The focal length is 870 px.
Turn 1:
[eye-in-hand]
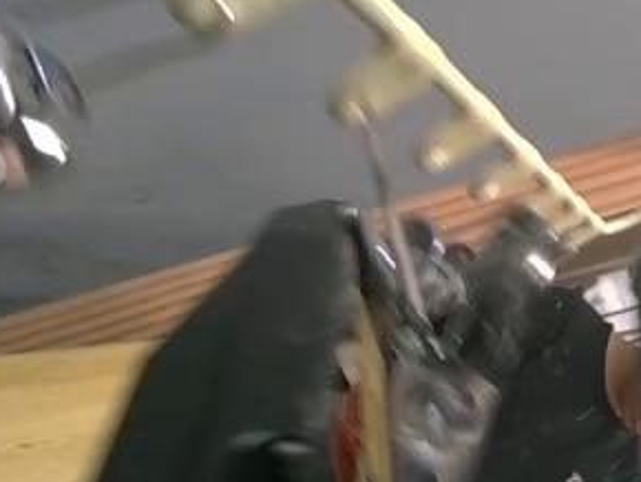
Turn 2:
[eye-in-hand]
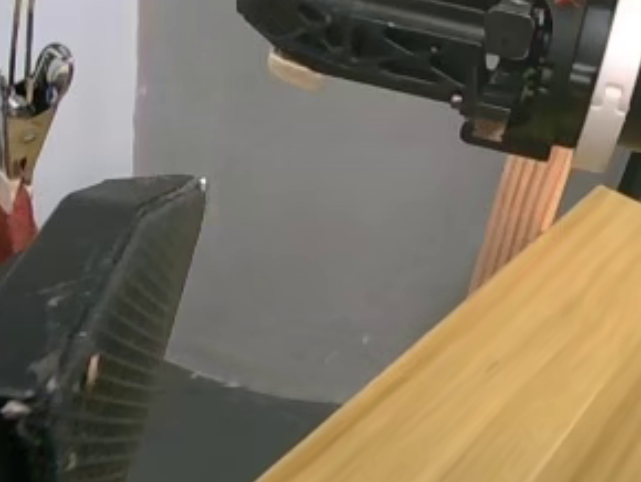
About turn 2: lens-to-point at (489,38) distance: 22.6 centimetres
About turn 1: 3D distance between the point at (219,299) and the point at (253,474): 1.8 centimetres
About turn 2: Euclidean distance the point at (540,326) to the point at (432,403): 10.0 centimetres
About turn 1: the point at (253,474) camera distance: 6.6 centimetres
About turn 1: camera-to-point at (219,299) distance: 7.9 centimetres
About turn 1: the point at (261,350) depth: 7.4 centimetres
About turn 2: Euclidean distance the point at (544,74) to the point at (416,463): 25.7 centimetres
